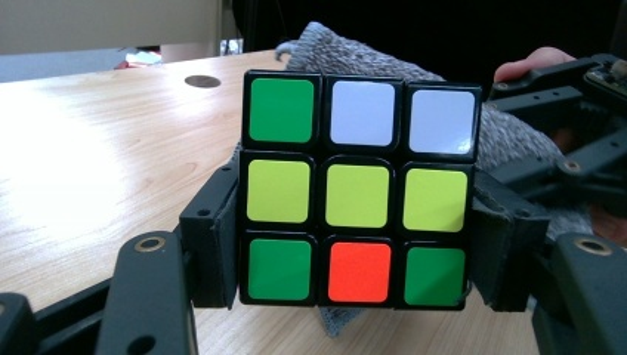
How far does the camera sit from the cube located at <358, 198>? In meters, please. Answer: roughly 0.084m
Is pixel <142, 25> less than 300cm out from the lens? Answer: yes
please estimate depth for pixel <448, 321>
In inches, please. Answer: roughly 8.0in
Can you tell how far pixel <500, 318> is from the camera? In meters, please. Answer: roughly 0.210m
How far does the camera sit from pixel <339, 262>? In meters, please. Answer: roughly 0.086m
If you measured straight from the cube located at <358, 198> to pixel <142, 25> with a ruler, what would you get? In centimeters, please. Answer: roughly 176.7cm
